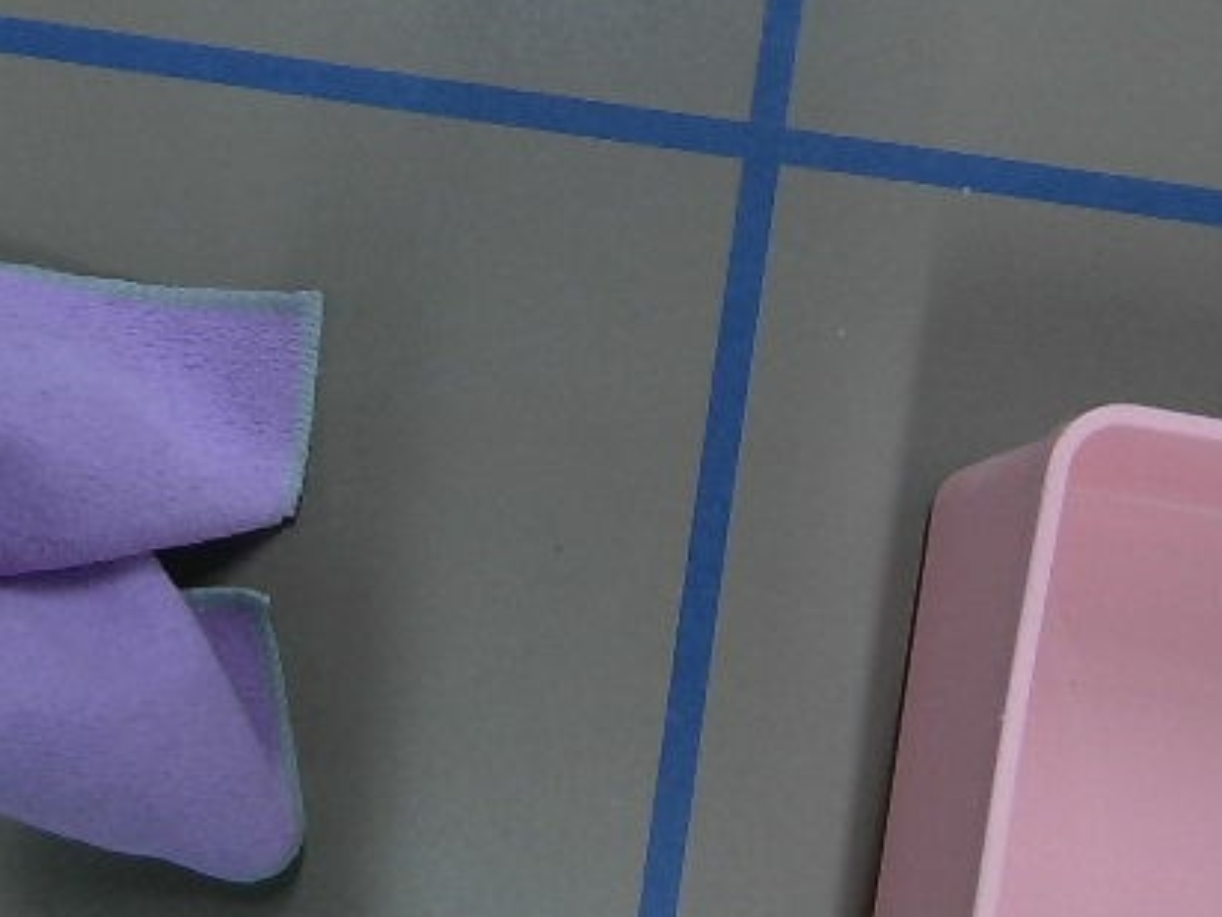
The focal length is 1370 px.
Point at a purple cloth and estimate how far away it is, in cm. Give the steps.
Position in the image: (28, 565)
Endpoints: (22, 820), (44, 272)
Span in the image = sqrt((44 - 22)^2 + (820 - 272)^2) = 548 px
Physical span: about 14.0 cm
Depth = focal length * physical span / span in the image = 1370 * 14.0 / 548 = 35.0 cm
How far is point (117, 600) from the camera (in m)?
0.343
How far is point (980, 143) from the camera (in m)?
0.382
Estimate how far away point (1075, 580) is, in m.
0.373
